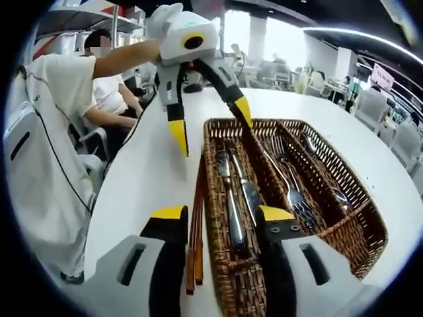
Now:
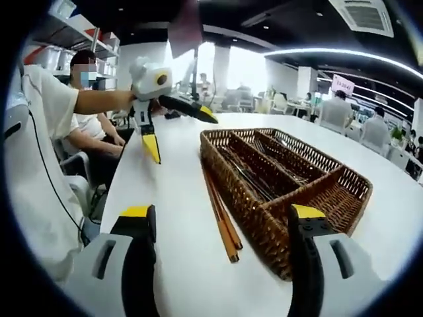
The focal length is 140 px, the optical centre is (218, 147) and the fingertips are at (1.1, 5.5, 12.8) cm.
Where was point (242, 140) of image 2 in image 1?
[255, 138]
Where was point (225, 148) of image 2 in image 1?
[236, 141]
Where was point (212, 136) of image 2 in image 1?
[221, 125]
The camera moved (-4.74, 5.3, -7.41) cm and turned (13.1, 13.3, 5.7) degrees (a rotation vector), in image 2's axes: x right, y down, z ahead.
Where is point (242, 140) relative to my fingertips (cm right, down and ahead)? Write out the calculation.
In image 1: (255, 138)
Lens distortion: small
Corrected for the turn = (255, 138) rotated by (-13.1, -13.3, -5.7) degrees = (222, 168)
Parallax in y = 168 - 140 = 28 px
Pixels from centre = 168 - 147 = 21 px
Depth = (focal length × move down - pixels from centre × move ahead) / parallax = (140 × 5.3 - 21 × (-7.41)) / 28 = (742 - (-155.61)) / 28 = 897.61 / 28 = 32.1 cm
Right of the camera = (x - centre x) × depth / focal length = (242 - 218) × 32.1 / 140 = 5.5 cm
Down from the camera = (y - centre y) × depth / focal length = (140 - 147) × 32.1 / 140 = -1.6 cm
From the fingertips = (right, down, depth) - fingertips = (5.5, -1.6, 32.1) - (1.1, 5.5, 12.8) = (4.4, -7.1, 19.3) cm
Would the fingertips close on that exact spot? no
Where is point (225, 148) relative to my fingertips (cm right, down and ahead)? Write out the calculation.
In image 1: (236, 141)
Lens distortion: small
Corrected for the turn = (236, 141) rotated by (-13.1, -13.3, -5.7) degrees = (204, 173)
Parallax in y = 173 - 148 = 25 px
Pixels from centre = 173 - 147 = 26 px
Depth = (focal length × move down - pixels from centre × move ahead) / parallax = (140 × 5.3 - 26 × (-7.41)) / 25 = (742 - (-192.66)) / 25 = 934.66 / 25 = 37.4 cm
Right of the camera = (x - centre x) × depth / focal length = (225 - 218) × 37.4 / 140 = 1.9 cm
Down from the camera = (y - centre y) × depth / focal length = (148 - 147) × 37.4 / 140 = 0.3 cm
From the fingertips = (right, down, depth) - fingertips = (1.9, 0.3, 37.4) - (1.1, 5.5, 12.8) = (0.8, -5.2, 24.6) cm
Would the fingertips close on that exact spot? no
